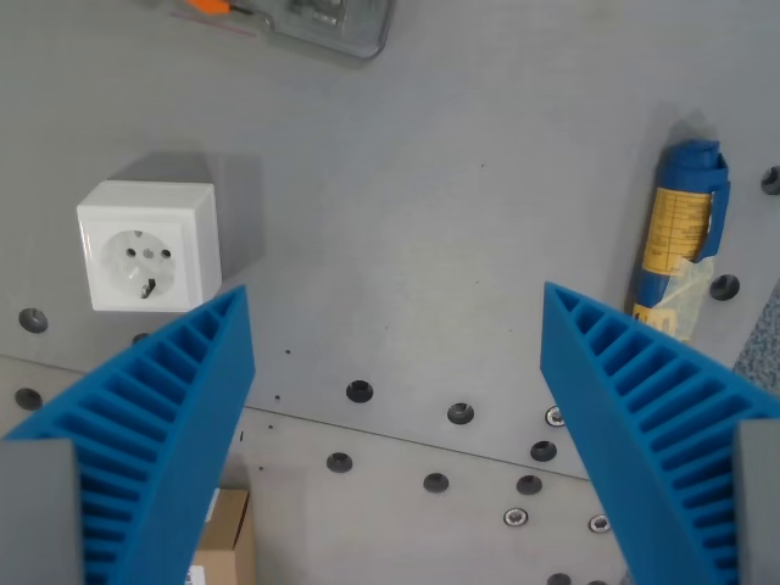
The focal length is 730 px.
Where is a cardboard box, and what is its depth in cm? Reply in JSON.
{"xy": [223, 561], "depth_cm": 47.3}
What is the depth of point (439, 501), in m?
0.531
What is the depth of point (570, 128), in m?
0.415
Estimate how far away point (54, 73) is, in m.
0.402
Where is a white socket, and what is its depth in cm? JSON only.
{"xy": [150, 240], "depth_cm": 40.7}
